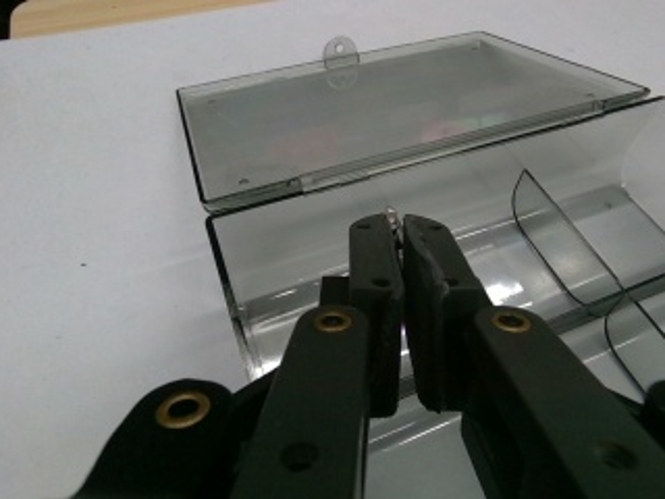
What depth does the camera see the box located at 506,258 at? No need to be exact. Don't use digits. Answer: one hundred eighty millimetres
What's the distance from my viewpoint to point 308,119? No need to be exact. Don't use digits. Answer: two hundred twenty-three millimetres
camera to point 493,394 distance pls
No need to be exact. Don't use digits. Answer: sixty-five millimetres
What is the distance between point 308,119 and the box located at 506,258, measured point to point? No need to be exact. Don't use digits. Answer: one hundred fifteen millimetres
Looking at this photo, what's the depth of point 566,32? No need to be exact. Don't use digits. Answer: two hundred seventy-nine millimetres
Which is more close to camera, point 443,169 or point 339,69? Answer: point 443,169
i need the depth for point 395,102
No need to be exact. Don't use digits. Answer: two hundred thirty-three millimetres
Tell me how far it is between point 493,394 and point 443,169. No need to be exact. Don't use digits. Answer: one hundred forty-four millimetres
